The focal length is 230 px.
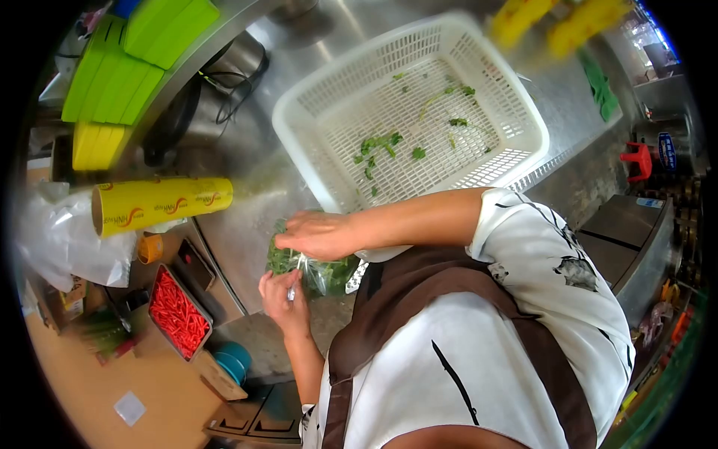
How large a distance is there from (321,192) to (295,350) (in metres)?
0.276

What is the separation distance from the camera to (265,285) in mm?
350

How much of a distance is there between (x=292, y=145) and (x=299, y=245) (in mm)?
170

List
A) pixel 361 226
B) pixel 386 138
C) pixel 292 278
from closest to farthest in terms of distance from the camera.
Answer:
pixel 361 226 → pixel 292 278 → pixel 386 138

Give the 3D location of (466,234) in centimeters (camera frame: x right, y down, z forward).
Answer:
(12.8, 1.1, 26.9)

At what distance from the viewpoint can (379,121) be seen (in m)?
0.464

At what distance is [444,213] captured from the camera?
276 millimetres

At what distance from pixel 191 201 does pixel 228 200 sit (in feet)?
0.456

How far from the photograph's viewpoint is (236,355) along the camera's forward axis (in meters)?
1.368

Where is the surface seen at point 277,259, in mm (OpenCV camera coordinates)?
(-166, 64, 419)

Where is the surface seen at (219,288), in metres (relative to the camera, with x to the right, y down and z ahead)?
(-0.414, 0.180, 0.553)

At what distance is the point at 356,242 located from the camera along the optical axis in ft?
1.006

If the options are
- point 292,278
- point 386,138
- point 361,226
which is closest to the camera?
point 361,226

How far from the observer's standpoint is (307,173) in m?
0.368

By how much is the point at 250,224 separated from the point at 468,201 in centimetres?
49.4

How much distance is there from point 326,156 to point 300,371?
1.418 feet

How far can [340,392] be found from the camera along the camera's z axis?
0.189 m

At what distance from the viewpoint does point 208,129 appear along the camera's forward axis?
0.430 m

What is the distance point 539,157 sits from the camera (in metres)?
0.330

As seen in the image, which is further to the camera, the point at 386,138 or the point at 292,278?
the point at 386,138

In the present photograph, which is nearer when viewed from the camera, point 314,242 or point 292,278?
point 314,242

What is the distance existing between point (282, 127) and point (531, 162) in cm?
46.0
